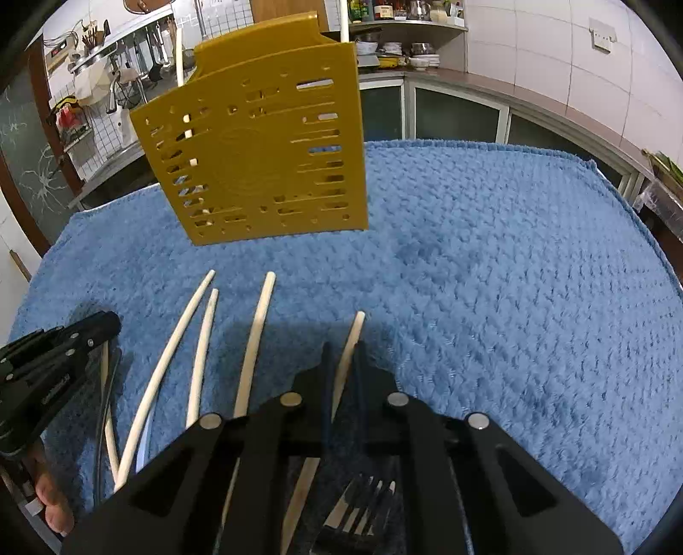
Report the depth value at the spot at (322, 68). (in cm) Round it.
11 centimeters.

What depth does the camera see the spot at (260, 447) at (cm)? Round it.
5 centimeters.

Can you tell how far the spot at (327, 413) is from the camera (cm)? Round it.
7 centimeters.

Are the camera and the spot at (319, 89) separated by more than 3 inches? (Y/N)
Y.

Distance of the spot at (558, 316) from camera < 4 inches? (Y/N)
N.

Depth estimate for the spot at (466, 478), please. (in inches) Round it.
2 inches.

